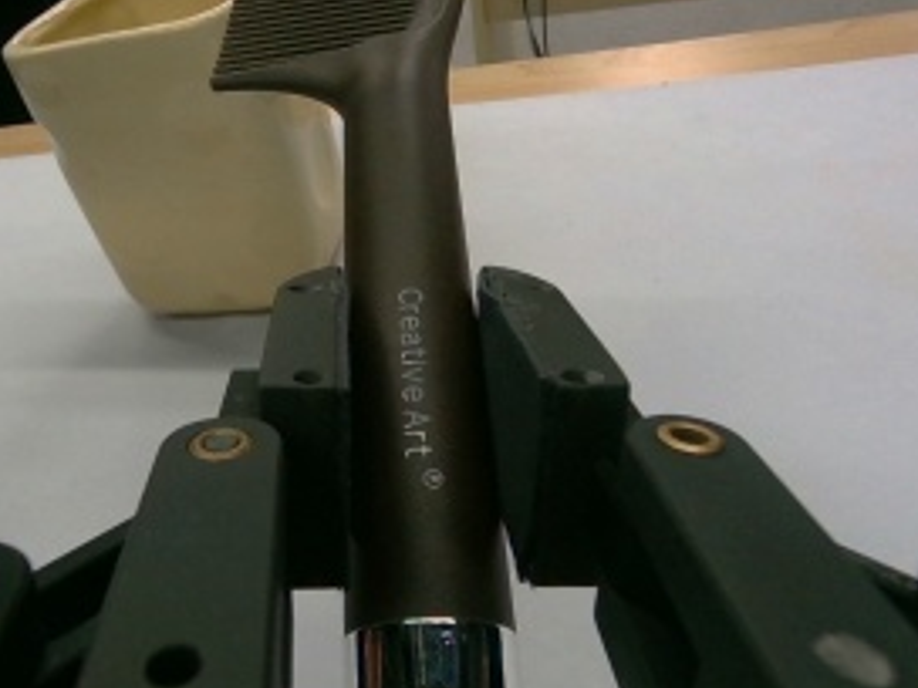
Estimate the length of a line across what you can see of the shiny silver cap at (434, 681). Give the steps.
Real span: about 1.6 cm
Endpoints: (349, 681), (511, 681)
Span in pixels = 511 - 349 = 162 px
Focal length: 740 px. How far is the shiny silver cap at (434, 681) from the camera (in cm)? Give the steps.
Depth = focal length * real span / span in pixels = 740 * 1.6 / 162 = 7.3 cm
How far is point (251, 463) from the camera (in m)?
0.066
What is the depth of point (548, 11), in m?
1.428
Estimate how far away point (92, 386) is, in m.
0.271
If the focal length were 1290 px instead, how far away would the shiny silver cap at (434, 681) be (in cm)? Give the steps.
Depth = focal length * real span / span in pixels = 1290 * 1.6 / 162 = 12.7 cm
